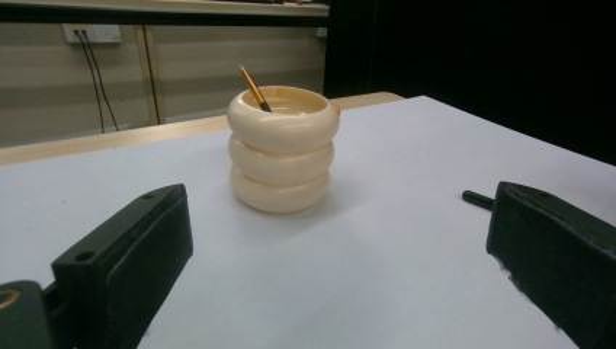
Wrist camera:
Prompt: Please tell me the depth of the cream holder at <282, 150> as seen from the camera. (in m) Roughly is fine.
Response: ~0.26 metres

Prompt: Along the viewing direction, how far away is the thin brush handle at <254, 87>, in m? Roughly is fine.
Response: ~0.30 metres

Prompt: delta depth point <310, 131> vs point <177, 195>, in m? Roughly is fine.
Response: ~0.18 metres

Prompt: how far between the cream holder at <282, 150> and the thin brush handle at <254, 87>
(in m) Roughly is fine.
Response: ~0.08 metres

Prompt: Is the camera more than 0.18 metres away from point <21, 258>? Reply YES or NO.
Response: YES

